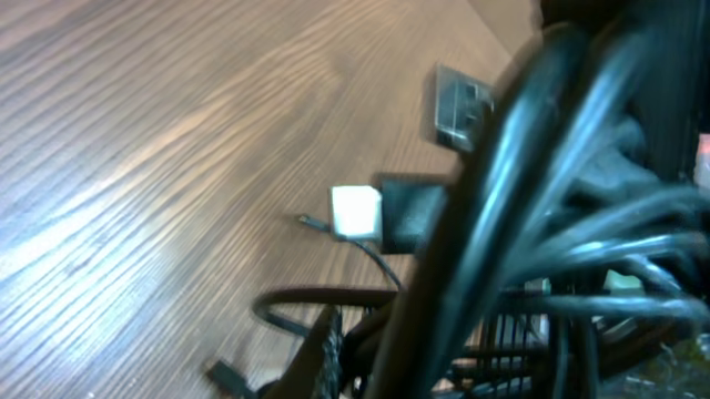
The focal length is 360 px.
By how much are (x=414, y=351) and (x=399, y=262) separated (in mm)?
315

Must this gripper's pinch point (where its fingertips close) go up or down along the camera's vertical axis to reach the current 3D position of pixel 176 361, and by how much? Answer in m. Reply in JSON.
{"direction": "down", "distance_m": 0.065}

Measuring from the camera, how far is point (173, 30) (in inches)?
12.00

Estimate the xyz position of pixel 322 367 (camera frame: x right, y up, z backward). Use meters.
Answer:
(-0.006, -0.029, -0.063)

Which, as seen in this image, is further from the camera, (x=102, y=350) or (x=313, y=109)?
(x=313, y=109)

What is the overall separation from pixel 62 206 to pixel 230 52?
7.67 inches

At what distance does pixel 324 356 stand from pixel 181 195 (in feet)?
0.74

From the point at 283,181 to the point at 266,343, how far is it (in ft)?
0.43

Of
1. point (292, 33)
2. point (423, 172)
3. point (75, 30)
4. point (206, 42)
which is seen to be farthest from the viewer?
point (423, 172)

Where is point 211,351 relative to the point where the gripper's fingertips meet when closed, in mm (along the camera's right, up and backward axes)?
(-92, -64, -135)

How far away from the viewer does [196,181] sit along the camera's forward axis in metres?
0.27

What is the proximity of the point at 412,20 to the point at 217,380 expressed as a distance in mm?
572

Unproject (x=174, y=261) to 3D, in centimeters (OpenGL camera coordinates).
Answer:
(-12.0, -4.0, -23.8)

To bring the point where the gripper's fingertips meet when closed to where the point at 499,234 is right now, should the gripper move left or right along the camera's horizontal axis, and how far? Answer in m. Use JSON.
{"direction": "right", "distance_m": 0.021}

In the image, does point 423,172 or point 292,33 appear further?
point 423,172

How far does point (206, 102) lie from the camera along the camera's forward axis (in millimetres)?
298

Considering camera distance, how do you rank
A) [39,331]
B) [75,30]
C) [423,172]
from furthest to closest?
[423,172] > [75,30] > [39,331]

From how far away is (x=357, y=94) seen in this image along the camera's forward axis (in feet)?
1.40

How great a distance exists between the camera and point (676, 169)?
8.0 cm

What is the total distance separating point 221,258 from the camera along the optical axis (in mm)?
257

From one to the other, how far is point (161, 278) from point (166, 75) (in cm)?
16.2

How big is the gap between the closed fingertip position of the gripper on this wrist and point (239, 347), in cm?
17.8

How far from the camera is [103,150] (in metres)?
0.24

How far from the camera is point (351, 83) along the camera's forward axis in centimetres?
42.6

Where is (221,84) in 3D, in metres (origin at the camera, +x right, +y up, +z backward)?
(-0.118, 0.101, -0.314)

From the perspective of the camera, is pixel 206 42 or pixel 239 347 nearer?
pixel 239 347

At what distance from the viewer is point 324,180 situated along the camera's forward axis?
1.129 ft
